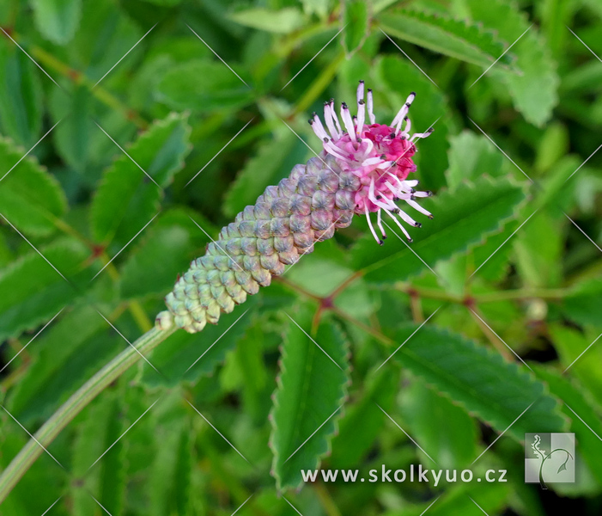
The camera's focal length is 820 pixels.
The 3D distance between the pink flower at column 374, row 158 and the green leaf at column 307, row 399 comes to 2.5 inches.
Comparing the pink flower at column 374, row 158 and the green leaf at column 307, row 399, the more distant object is the green leaf.
Measured end to end, the pink flower at column 374, row 158 is approximately 1.0 inches.
The overall length of the green leaf at column 307, row 399 works out to 1.4 inches.
